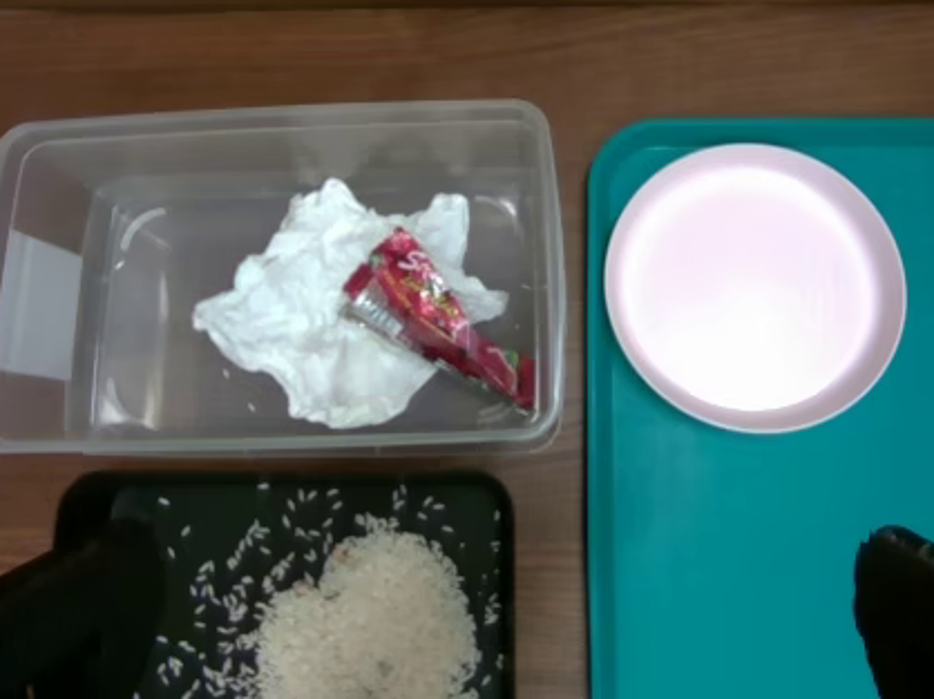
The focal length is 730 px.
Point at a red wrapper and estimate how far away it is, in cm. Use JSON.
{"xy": [405, 304], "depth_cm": 42.7}
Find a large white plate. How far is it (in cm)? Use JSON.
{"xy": [758, 300], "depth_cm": 47.1}
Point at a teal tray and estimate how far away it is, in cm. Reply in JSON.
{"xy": [731, 516], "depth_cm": 44.4}
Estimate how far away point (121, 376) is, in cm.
47.5
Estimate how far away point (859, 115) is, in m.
0.502
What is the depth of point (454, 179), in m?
0.486
